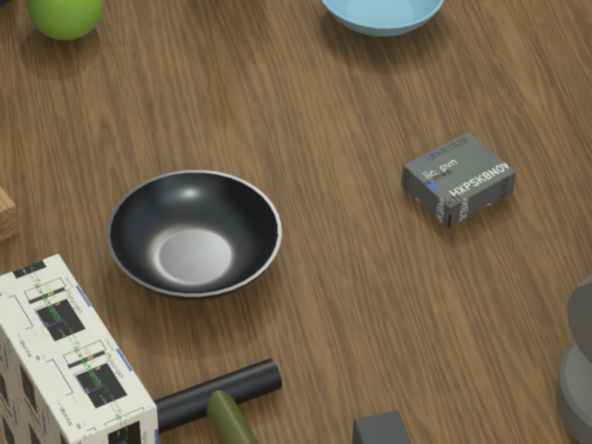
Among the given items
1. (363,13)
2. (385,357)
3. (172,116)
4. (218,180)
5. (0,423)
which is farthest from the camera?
(363,13)

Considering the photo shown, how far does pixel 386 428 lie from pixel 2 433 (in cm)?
29.9

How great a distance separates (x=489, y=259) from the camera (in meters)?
1.500

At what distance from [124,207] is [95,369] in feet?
1.191

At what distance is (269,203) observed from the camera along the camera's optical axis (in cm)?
149.3

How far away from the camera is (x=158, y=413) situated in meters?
1.342

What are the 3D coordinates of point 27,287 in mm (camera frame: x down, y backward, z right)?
(46, -1197, -190)

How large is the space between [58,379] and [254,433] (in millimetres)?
263

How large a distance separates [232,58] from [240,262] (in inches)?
10.93

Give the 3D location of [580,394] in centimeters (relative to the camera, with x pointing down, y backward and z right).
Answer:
(13.8, -135.2, 22.7)

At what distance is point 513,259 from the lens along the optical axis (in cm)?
150.1

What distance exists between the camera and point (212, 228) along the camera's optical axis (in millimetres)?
1513

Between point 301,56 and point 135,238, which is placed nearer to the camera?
point 135,238

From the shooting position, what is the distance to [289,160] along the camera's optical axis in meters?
1.582

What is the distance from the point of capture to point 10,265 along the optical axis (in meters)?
1.483

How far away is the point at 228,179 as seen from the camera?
1.515 meters

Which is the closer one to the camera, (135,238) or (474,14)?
(135,238)

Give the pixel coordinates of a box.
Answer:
(458,179)
